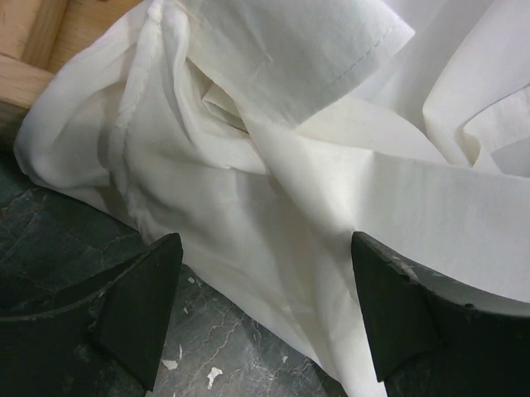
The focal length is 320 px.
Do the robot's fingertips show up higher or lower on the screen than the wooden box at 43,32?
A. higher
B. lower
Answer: B
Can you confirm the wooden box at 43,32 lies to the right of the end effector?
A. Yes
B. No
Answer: B
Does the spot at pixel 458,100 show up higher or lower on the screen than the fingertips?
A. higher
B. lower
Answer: A
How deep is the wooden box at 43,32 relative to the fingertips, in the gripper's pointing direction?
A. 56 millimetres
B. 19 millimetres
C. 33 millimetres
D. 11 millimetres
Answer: A
